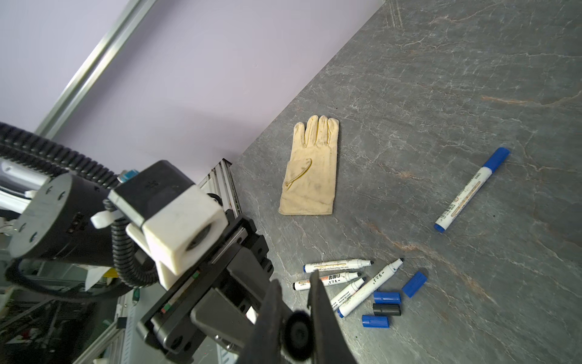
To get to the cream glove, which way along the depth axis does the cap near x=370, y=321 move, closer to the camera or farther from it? Farther
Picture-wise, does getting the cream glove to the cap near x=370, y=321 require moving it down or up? Down
